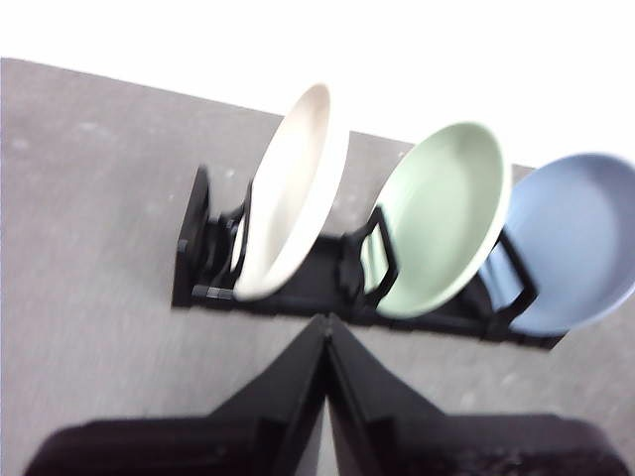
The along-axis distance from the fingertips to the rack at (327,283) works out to 13in.
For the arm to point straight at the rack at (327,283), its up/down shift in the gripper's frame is 6in down.
